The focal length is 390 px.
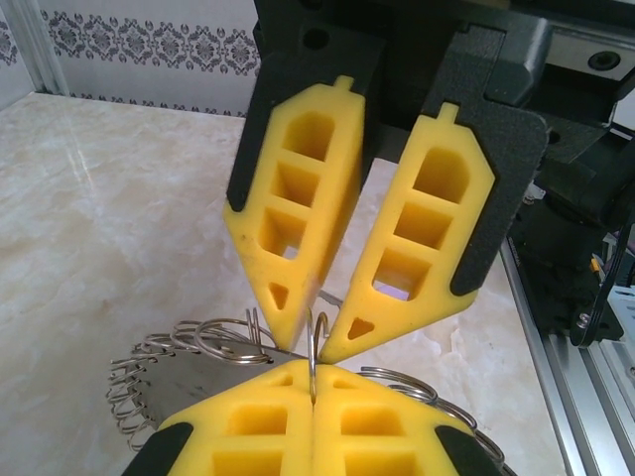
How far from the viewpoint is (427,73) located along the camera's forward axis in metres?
0.10

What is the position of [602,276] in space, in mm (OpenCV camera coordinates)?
(275, 33, 364)

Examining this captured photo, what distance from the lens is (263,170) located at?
9.1 centimetres

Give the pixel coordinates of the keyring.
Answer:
(199, 382)

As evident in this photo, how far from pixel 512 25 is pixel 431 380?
0.880 ft

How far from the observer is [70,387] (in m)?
0.28

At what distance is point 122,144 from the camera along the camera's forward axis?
0.53m

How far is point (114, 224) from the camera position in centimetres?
40.8

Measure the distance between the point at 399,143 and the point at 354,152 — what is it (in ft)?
0.15

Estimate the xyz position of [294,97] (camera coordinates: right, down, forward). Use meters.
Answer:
(-0.004, -0.033, 0.089)

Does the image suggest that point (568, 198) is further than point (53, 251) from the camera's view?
No

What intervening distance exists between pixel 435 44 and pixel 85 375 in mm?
310

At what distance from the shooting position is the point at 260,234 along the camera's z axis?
93 millimetres

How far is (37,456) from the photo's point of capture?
242 millimetres

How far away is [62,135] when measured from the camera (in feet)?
1.77

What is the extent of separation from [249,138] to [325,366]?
0.06 m

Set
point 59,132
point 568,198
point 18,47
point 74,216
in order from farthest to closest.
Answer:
point 18,47, point 59,132, point 74,216, point 568,198

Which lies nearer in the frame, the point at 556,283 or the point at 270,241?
the point at 270,241
